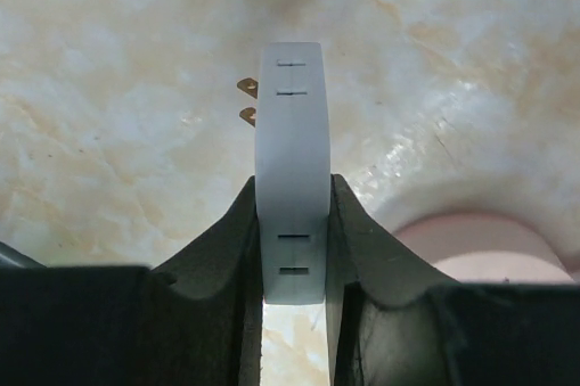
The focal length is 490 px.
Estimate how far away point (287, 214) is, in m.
0.11
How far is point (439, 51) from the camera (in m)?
0.19
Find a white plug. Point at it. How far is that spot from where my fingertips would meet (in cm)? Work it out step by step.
Where the fingertips would meet: pixel (298, 186), depth ~ 14.9 cm
White plug: pixel (294, 133), depth ~ 10.6 cm
Forward = object depth - fingertip depth = 10.6 - 14.9 = -4.3 cm
Right of the fingertips ~ -0.1 cm
Down from the fingertips ~ -1.7 cm
Straight-line distance = sqrt(forward**2 + right**2 + down**2) = sqrt((-4.3)**2 + (-0.1)**2 + (-1.7)**2) = 4.6 cm
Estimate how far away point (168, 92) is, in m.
0.20
